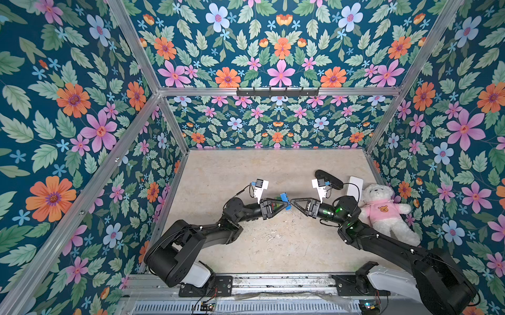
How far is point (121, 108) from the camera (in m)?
0.74
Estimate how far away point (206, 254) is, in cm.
83.9
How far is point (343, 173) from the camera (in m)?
1.10
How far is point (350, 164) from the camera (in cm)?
115.0
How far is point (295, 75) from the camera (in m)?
0.89
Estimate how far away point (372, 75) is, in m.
0.90
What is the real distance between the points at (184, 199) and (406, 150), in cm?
114.2
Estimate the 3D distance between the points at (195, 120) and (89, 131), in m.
0.53
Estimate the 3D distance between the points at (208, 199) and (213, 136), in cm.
40.1
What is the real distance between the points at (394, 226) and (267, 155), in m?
0.74
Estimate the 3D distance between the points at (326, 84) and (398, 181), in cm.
62.7
